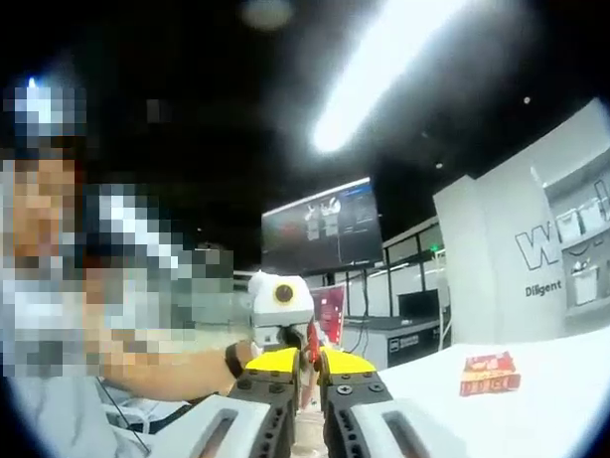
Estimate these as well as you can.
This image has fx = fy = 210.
The distance from the camera to the point at <298, 267> comes out to 0.89 meters.
From the point at <237, 121> to the point at <298, 267> it is 1.78 meters.
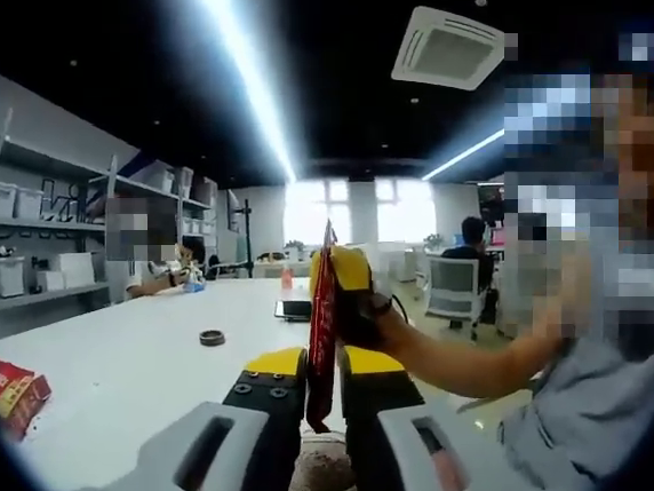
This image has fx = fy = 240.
The distance from the camera to the point at <464, 115> comes out to 2.54 meters.
From the point at <499, 72> to the point at <485, 280> it is 2.15 meters.
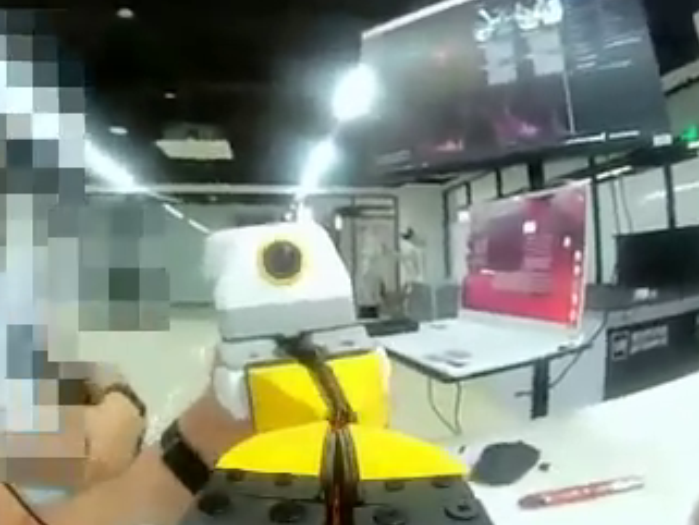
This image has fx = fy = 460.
The distance from the camera to the point at <589, 64> comes out to 0.62 meters.
From the point at <619, 214> to the point at <279, 327> it is 4.57 meters.
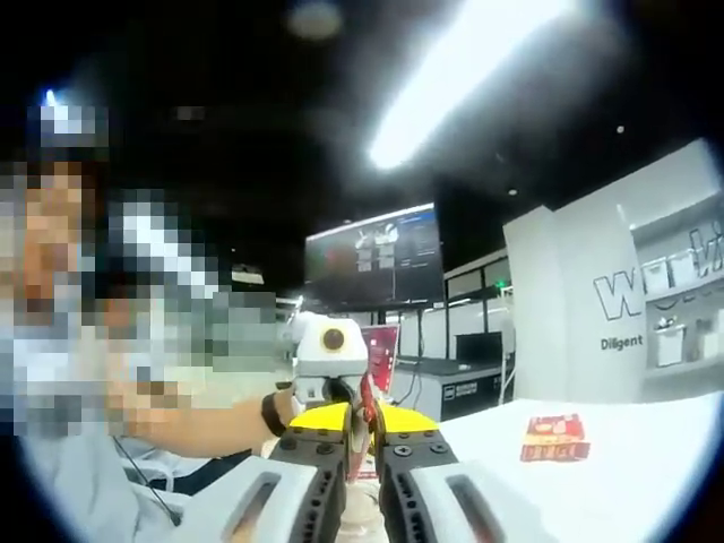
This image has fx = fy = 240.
The distance from the camera to the point at <230, 194> comes out to 2.45 meters.
From the point at <448, 388> to the point at <365, 261> it is 1.88 meters.
